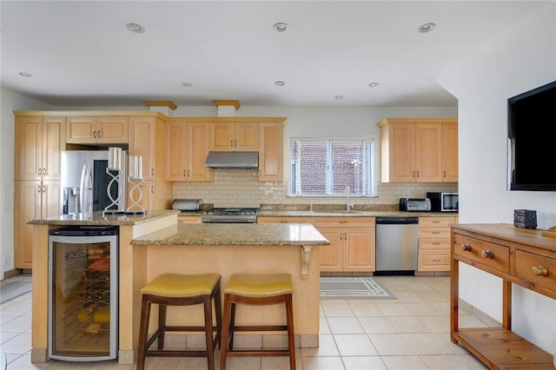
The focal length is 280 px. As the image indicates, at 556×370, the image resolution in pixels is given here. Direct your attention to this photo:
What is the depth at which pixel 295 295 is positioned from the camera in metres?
2.21

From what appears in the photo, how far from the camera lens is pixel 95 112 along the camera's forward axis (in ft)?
13.3

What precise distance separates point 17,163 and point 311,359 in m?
4.63

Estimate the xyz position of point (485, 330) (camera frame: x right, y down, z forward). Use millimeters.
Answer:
(1680, 1180, 2297)

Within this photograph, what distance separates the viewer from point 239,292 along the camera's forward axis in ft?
5.90

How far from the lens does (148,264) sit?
2244 mm

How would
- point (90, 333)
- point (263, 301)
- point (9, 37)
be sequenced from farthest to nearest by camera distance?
point (9, 37)
point (90, 333)
point (263, 301)

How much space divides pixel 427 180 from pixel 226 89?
3.26 m

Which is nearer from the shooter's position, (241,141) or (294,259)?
(294,259)

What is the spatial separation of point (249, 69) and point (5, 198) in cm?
377

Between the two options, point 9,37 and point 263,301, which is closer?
point 263,301

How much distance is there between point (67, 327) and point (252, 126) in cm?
317

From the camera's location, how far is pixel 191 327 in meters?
2.20

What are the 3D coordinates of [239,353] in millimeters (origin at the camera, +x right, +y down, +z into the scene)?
(-257, 1116, 1880)

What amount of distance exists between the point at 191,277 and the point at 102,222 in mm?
728

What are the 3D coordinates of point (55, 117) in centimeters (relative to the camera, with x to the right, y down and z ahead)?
(-318, -96, 404)

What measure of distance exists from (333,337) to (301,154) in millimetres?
2944

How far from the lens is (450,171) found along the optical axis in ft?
14.1

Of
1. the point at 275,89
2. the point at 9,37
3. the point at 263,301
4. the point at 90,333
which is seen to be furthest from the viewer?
the point at 275,89

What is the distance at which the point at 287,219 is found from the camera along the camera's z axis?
4.00 meters

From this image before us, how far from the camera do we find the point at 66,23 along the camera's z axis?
2299 millimetres

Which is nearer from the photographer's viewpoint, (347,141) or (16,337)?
(16,337)

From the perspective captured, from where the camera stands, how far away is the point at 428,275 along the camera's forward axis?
4.08 m
